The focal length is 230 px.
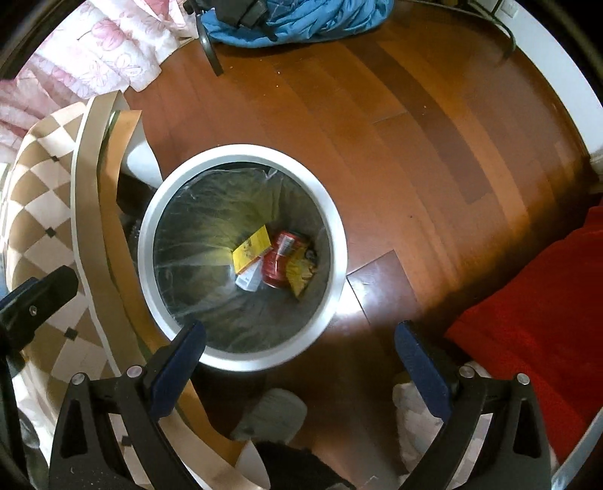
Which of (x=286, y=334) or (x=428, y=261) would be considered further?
(x=428, y=261)

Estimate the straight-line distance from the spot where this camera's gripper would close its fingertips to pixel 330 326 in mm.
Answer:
389

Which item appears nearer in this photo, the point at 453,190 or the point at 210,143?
the point at 453,190

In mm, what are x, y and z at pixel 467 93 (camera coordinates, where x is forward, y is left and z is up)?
(459, -542, 525)

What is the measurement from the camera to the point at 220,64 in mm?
495

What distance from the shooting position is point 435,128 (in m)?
0.474

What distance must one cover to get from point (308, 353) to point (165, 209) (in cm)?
41.7

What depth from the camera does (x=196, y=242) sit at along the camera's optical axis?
0.346 m

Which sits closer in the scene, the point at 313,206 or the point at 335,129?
the point at 313,206

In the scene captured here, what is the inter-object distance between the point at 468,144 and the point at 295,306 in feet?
2.036

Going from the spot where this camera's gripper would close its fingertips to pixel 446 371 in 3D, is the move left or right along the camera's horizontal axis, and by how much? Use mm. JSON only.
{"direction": "right", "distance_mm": 52}

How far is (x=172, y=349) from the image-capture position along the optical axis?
0.079 m

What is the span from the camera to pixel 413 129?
481 mm

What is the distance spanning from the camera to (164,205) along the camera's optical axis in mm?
250

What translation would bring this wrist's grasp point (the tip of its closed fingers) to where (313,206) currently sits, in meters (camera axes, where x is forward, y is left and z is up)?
(0.108, -0.013, 0.088)

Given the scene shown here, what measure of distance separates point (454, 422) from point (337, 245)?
0.185 meters

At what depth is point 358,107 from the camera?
496mm

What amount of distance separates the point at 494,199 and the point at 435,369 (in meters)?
0.646

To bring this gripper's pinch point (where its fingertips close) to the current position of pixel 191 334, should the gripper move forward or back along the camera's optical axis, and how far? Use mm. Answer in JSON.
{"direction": "back", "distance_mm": 37}

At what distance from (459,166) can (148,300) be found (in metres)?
0.704

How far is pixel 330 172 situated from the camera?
49.9 cm

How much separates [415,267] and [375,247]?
10.5cm

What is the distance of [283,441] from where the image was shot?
415 millimetres

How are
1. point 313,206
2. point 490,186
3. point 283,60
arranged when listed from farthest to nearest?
point 283,60 → point 490,186 → point 313,206

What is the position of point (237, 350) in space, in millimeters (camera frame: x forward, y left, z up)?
(251, 74, -111)

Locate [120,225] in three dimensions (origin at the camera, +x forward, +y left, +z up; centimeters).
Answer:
(27.0, 26.9, 4.5)

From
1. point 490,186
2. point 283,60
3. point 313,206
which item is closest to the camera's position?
point 313,206
